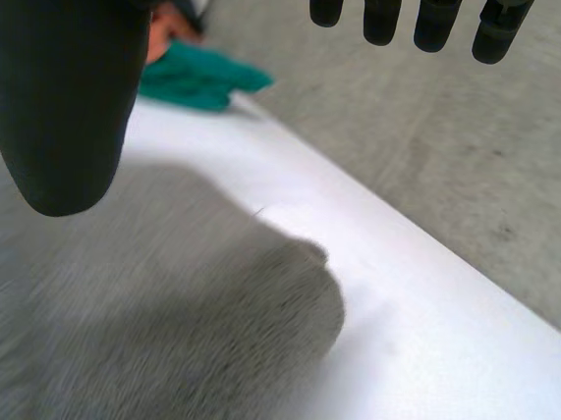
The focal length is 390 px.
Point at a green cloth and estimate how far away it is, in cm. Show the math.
Position in the image: (193, 77)
Opposite edges: (199, 109), (214, 51)
Apparent size = sqrt((214 - 199)^2 + (109 - 51)^2) = 60 px
Real size: about 9.2 cm
Depth = focal length * real size / apparent size = 390 * 9.2 / 60 = 59.8 cm
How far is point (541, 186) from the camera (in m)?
0.554
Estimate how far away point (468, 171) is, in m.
0.607
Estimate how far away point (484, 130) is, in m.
0.592
